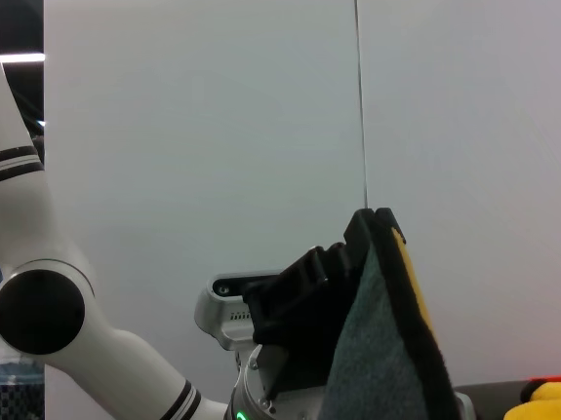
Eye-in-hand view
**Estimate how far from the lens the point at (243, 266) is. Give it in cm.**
approximately 73.1 centimetres

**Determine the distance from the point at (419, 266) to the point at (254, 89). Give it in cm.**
approximately 30.3 centimetres

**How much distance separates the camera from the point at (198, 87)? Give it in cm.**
approximately 74.3 centimetres

